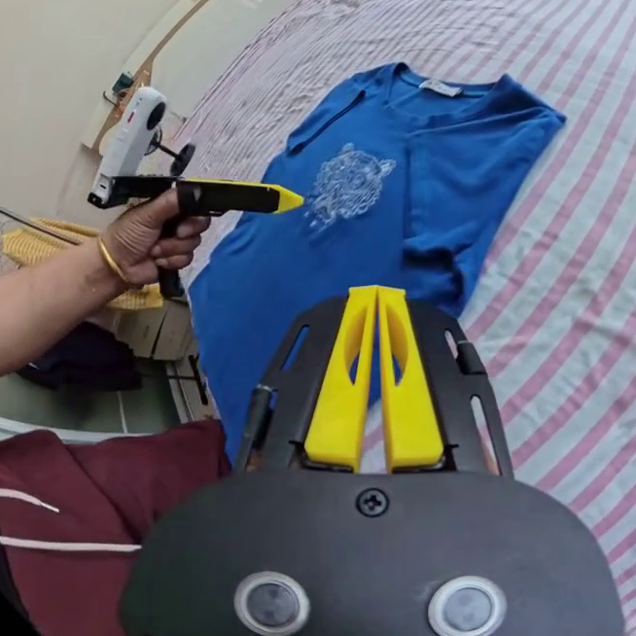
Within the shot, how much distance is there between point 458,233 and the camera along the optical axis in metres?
0.26

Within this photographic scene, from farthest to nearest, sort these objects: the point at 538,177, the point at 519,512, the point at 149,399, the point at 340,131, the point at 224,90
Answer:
1. the point at 149,399
2. the point at 224,90
3. the point at 340,131
4. the point at 538,177
5. the point at 519,512

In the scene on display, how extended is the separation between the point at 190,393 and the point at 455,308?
2.12 meters

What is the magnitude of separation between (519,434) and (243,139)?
992 millimetres

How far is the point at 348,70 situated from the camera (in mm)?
506

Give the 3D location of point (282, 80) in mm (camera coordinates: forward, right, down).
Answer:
(723, -167, -806)

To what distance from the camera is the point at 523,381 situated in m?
0.20

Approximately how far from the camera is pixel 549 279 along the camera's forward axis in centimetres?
19.5

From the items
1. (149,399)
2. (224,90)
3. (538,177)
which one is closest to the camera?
(538,177)

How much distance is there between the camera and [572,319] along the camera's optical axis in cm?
17.6

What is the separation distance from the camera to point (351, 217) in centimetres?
36.9

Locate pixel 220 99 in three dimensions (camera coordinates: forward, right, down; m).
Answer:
(1.125, -0.582, -1.117)

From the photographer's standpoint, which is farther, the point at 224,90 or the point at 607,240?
the point at 224,90

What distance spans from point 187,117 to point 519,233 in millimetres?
1947

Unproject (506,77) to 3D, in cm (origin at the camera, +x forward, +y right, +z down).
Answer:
(20.8, 23.4, -32.0)

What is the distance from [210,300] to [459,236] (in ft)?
1.75

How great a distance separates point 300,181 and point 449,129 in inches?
11.17

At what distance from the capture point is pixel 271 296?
18.13 inches

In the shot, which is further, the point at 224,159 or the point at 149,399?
the point at 149,399

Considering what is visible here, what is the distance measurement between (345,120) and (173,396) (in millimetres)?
2144

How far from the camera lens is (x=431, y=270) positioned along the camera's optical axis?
278 millimetres

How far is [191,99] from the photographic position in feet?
4.22

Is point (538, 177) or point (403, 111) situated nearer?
point (538, 177)
